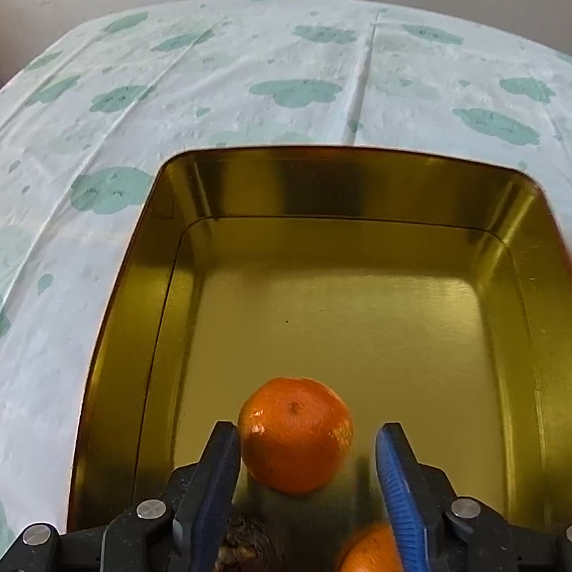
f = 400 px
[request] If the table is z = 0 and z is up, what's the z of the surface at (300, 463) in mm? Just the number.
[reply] 28
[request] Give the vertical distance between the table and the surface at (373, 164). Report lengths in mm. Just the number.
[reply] 42
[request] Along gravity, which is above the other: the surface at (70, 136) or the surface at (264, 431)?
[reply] surface at (264, 431)
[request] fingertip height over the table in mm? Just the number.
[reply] 26
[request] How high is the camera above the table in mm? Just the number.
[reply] 159
